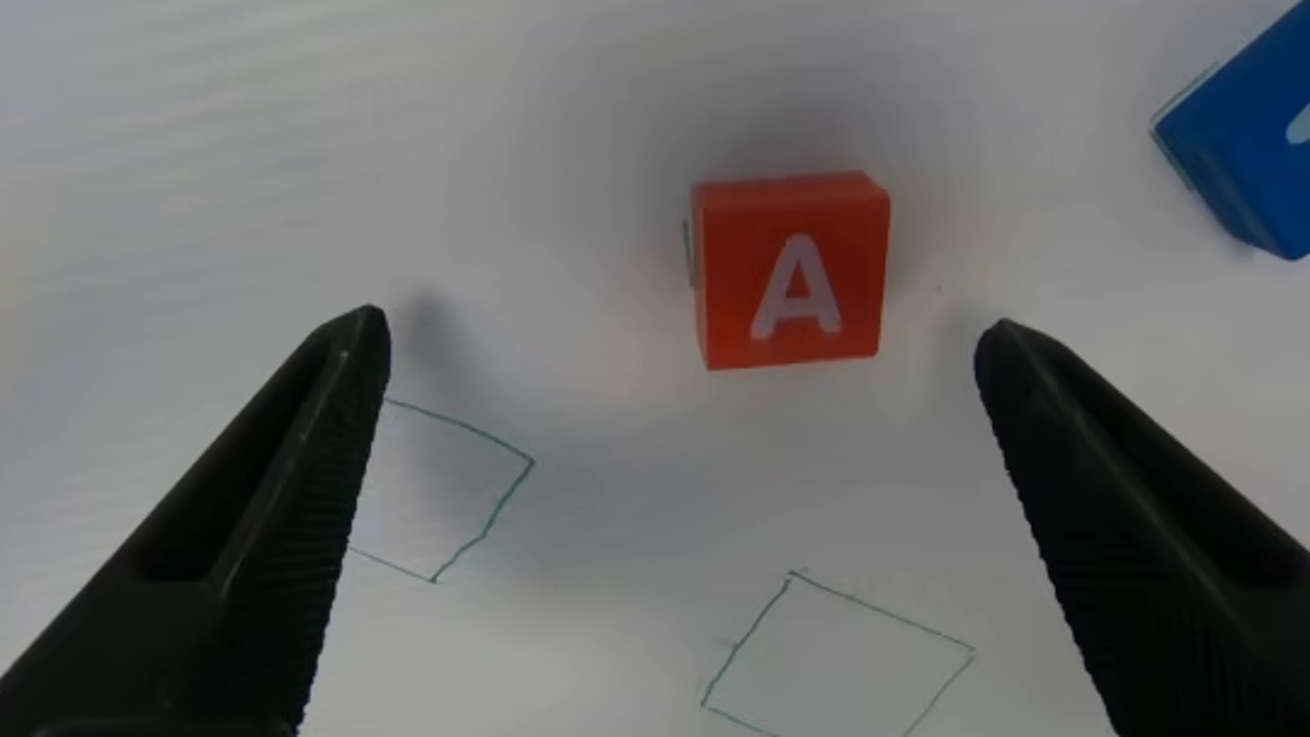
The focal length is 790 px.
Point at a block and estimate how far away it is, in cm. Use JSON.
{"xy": [792, 275], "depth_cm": 12.1}
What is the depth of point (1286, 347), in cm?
15.3
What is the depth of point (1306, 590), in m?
0.071
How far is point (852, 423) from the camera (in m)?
0.155
